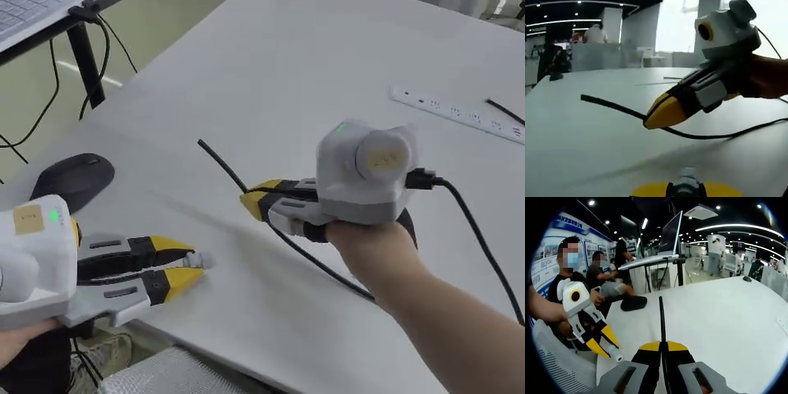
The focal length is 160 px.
- What is the distance between the camera and the gland @ 686,185 in cm? Roughly is fine.
- 11 centimetres or so.
- What is the distance between the camera and pixel 691,135 in cm? Roughly is fine.
- 26 centimetres or so.
- What is the distance between the camera and pixel 776,68 in cm? Roughly is fine.
- 17 centimetres or so.
- What is the distance between the camera and pixel 570,29 in cm? Roughly is fine.
- 592 centimetres or so.
- What is the distance between the camera and pixel 590,119 in cm? Roughly is fine.
- 31 centimetres or so.
- What is the distance between the camera and pixel 736,47 in cm? Roughly is fine.
- 16 centimetres or so.
- How far back from the lens is pixel 557,106 in cm? Roughly is fine.
- Estimated at 38 centimetres.
